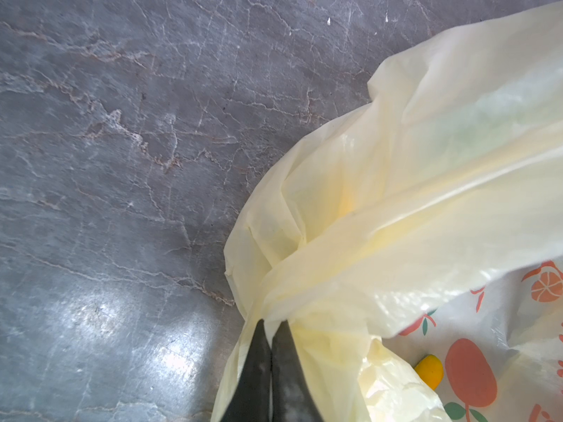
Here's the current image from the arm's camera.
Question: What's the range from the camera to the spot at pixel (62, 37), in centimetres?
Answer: 10 centimetres

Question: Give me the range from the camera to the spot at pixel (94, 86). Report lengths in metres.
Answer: 0.11 metres

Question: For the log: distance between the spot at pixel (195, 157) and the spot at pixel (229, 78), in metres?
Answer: 0.05 metres

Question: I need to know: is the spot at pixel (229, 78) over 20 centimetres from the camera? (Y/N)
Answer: N

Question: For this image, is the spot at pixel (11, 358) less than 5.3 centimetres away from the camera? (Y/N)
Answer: N

